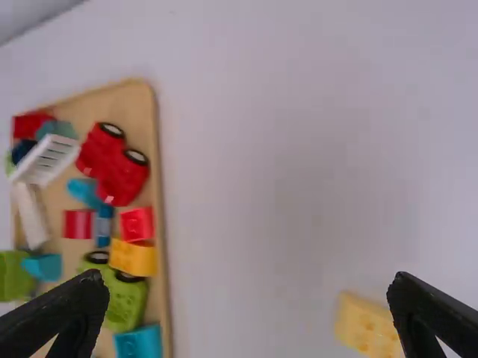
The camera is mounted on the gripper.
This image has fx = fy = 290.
Prompt: If this photo were cropped to just its right half, would most of the black wheel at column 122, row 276 survive the crop?
[1] yes
[2] no
Response: 2

Prompt: Between saying the black wheel is on the photo's right and saying it is on the photo's left, which is accurate, the first or the second?
[1] the first
[2] the second
Response: 2

